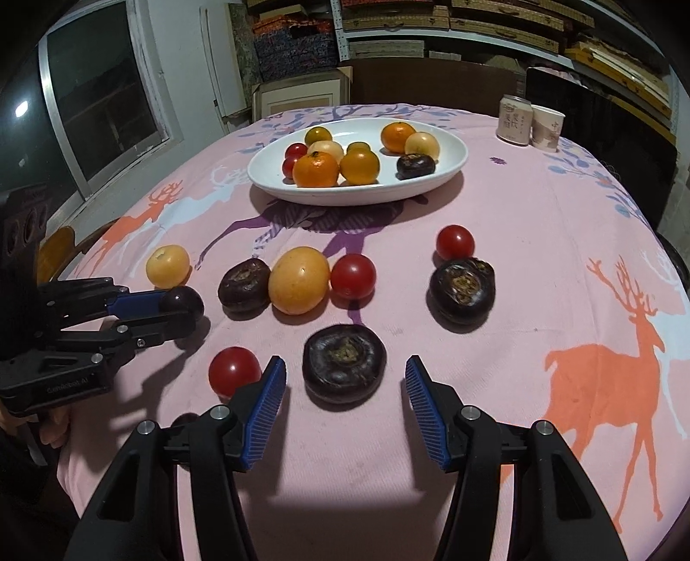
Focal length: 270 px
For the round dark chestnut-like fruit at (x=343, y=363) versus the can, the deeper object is the can.
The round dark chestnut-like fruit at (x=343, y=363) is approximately 1.6in in width.
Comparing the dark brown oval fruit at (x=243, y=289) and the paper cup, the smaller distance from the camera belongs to the dark brown oval fruit.
